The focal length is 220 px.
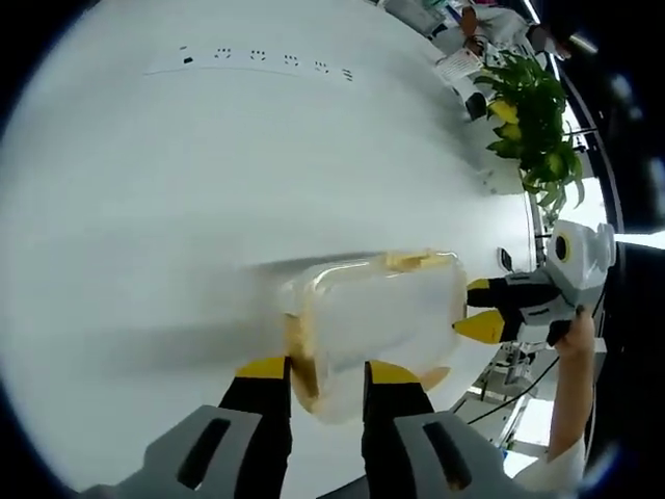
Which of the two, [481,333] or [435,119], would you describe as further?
[435,119]

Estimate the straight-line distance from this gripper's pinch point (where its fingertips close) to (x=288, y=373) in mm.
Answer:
37

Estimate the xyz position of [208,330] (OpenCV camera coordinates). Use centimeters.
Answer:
(-9.1, 5.5, 14.2)

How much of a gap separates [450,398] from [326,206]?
1.368 feet

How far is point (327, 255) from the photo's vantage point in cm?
19.6

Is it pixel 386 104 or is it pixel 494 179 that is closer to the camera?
pixel 386 104

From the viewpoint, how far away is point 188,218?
0.456 feet

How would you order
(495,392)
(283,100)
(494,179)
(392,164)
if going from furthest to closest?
(495,392) > (494,179) > (392,164) > (283,100)

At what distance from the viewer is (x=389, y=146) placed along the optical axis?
247 millimetres

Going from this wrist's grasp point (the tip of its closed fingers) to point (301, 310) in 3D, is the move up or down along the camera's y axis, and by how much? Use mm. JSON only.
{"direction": "up", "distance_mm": 23}

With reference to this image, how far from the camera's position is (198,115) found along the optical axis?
5.47 inches

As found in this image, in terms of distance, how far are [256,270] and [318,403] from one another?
107mm

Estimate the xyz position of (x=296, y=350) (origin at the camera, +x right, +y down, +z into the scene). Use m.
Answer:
(-0.017, 0.048, 0.106)

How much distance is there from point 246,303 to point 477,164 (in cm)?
54.5

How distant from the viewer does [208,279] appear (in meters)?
0.145

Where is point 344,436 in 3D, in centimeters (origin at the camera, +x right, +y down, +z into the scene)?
(1.8, 21.0, 19.6)

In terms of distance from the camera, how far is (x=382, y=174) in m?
0.237

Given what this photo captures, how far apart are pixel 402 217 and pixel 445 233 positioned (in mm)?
101

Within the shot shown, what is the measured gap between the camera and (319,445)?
7.07 inches

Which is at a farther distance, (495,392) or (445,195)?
(495,392)

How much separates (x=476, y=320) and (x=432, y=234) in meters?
0.153

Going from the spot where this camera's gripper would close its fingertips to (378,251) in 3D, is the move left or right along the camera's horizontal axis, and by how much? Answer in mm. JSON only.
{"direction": "right", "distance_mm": 55}

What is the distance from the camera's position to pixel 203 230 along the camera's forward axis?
0.145 meters

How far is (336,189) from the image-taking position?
20.4 cm

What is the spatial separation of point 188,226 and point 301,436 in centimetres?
22.4

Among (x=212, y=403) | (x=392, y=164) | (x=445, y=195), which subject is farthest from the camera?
(x=445, y=195)

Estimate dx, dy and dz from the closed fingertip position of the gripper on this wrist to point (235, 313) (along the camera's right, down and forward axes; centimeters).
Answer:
(-6.9, -0.8, 3.0)
